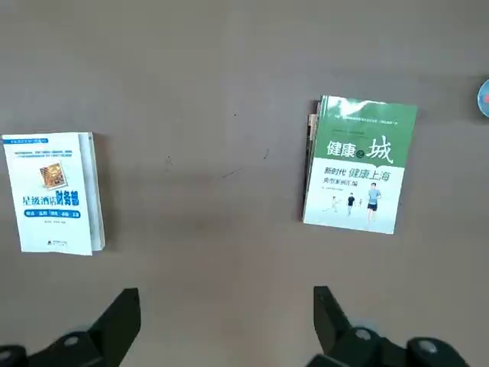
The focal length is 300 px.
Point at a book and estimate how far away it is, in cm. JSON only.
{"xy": [51, 166], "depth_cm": 56.3}
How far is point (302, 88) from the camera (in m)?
0.56
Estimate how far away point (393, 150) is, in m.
0.54
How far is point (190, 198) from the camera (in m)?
0.60
